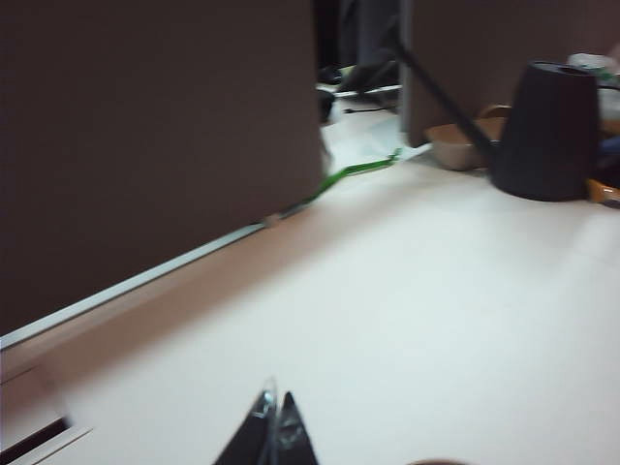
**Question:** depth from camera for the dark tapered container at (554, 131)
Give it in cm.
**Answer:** around 58.9cm

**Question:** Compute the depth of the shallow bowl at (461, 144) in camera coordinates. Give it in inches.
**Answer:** around 27.7in

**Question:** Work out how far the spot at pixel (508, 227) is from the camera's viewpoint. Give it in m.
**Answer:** around 0.572m

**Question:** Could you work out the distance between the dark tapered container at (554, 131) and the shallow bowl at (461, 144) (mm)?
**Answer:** around 144mm

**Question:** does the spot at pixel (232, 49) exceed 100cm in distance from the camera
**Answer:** nope

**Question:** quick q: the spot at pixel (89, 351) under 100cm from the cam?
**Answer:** yep

